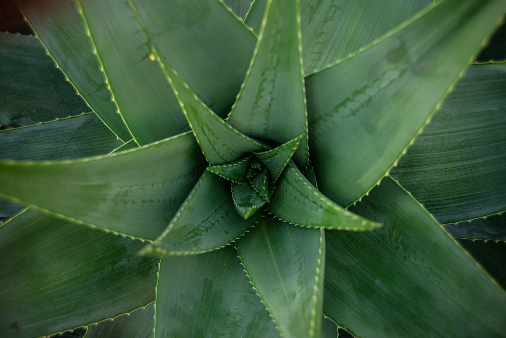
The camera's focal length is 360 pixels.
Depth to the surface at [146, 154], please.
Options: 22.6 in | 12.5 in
12.5 in
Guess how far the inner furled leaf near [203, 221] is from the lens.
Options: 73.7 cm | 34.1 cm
34.1 cm
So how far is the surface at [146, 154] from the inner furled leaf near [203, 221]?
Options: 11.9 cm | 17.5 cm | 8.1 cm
8.1 cm
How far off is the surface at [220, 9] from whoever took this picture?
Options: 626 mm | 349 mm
349 mm
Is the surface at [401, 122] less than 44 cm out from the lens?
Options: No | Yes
Yes
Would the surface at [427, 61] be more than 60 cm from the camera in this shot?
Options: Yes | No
No
